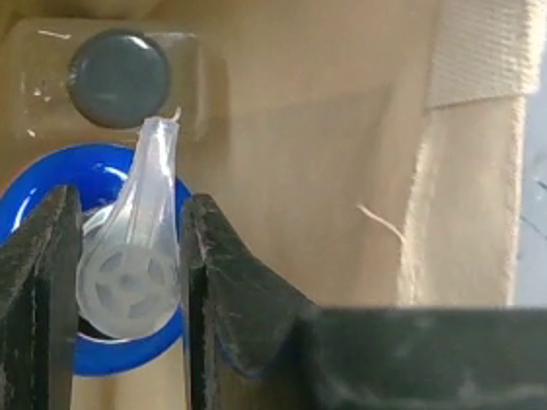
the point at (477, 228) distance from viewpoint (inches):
7.8
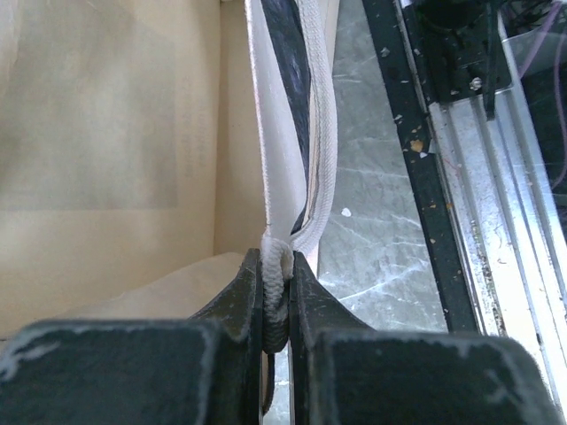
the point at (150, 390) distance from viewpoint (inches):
1.3
